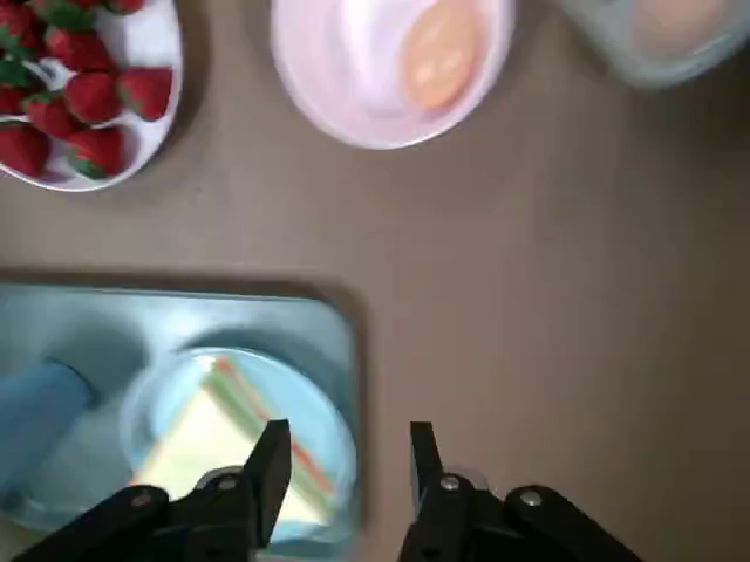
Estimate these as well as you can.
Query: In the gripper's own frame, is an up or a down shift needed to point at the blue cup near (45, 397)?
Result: Down.
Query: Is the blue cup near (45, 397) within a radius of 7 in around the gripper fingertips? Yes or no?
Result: No.
